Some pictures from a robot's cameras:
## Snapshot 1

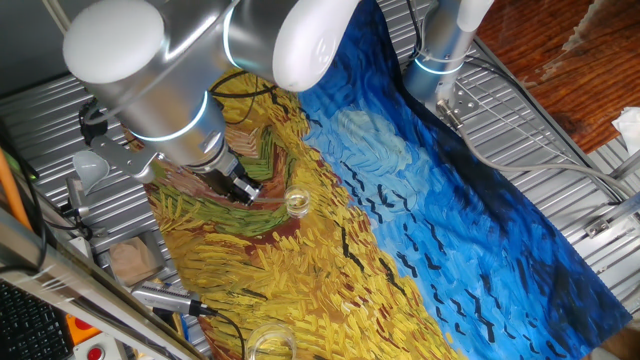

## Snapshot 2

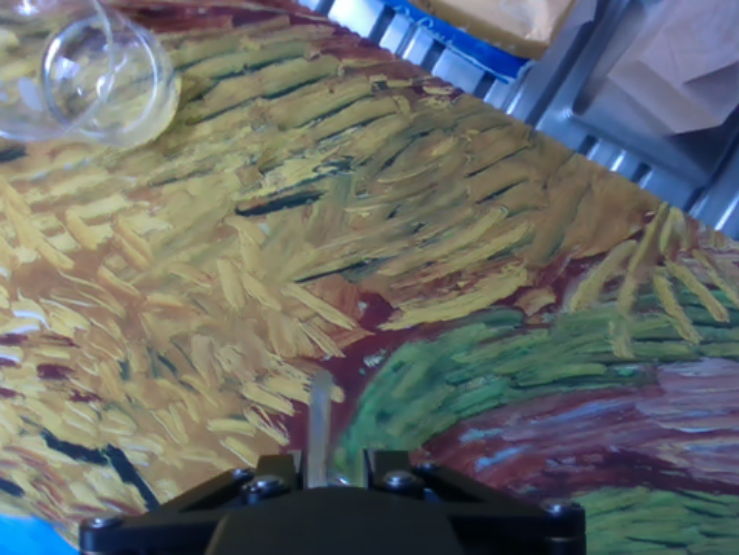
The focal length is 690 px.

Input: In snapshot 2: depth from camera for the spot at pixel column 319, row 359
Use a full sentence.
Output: The spot at pixel column 319, row 359 appears at a camera distance of 0.490 metres.
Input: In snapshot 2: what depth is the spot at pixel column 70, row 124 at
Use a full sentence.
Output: The depth of the spot at pixel column 70, row 124 is 0.465 metres.
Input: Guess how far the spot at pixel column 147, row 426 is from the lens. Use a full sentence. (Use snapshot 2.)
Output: The spot at pixel column 147, row 426 sits 0.501 metres from the camera.
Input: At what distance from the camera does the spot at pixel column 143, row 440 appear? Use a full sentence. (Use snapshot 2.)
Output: The scene depth at the spot at pixel column 143, row 440 is 0.502 metres.
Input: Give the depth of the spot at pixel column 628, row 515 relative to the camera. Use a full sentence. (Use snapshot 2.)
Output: Measured from the camera, the spot at pixel column 628, row 515 is 0.495 metres away.
